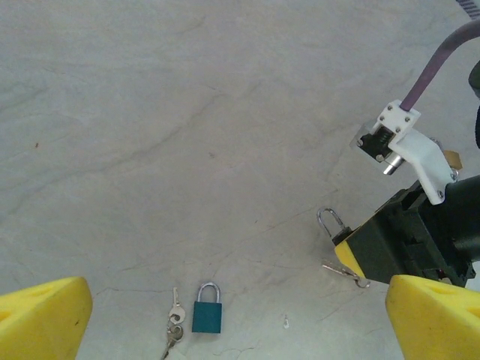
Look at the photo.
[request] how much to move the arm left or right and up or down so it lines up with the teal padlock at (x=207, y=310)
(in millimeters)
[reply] 25 mm to the left / 139 mm down
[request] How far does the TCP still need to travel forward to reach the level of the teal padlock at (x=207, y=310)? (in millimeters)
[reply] 111 mm
